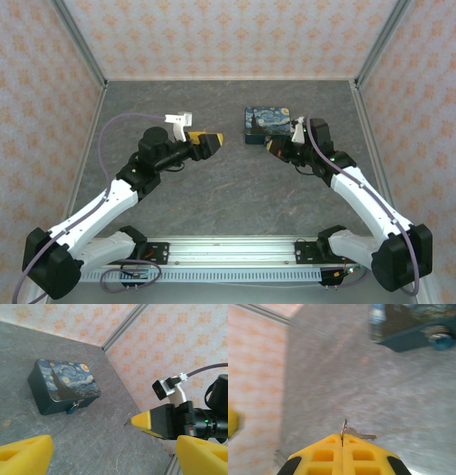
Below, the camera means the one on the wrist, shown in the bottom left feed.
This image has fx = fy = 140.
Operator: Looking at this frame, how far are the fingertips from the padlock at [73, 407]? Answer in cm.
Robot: 32.3 cm.
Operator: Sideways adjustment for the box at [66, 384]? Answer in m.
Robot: Left 0.127 m.
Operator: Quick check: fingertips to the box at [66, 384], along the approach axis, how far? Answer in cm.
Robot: 26.7 cm.
